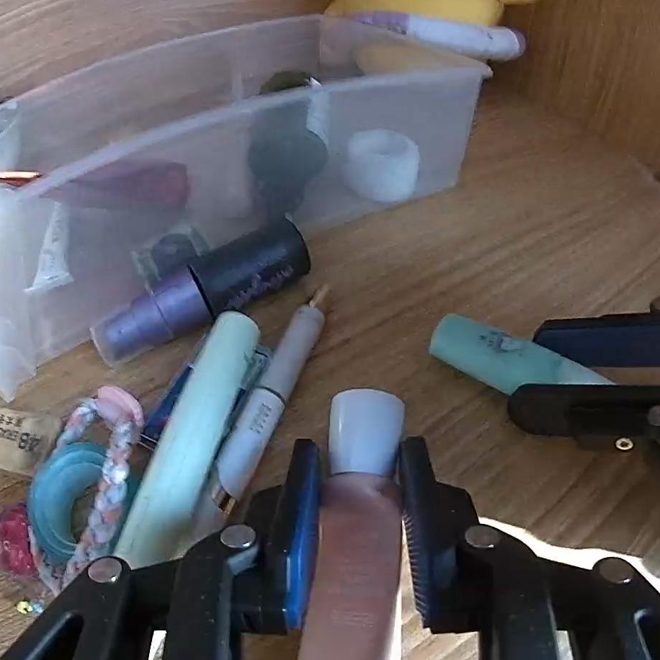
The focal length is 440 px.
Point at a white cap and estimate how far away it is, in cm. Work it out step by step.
Location: (367, 420)
Edges: (329, 431), (401, 434)
Size in pixels = √((401 - 329)² + (434 - 431)²) = 72 px
Real size ≈ 1.9 cm
Distance from the camera = focal length · real size / size in pixels = 440 · 1.9 / 72 = 11.6 cm
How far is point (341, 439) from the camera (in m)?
0.114
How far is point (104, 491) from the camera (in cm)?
9.9
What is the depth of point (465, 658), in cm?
9.8
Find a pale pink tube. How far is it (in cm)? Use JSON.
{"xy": [335, 654], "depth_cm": 8.0}
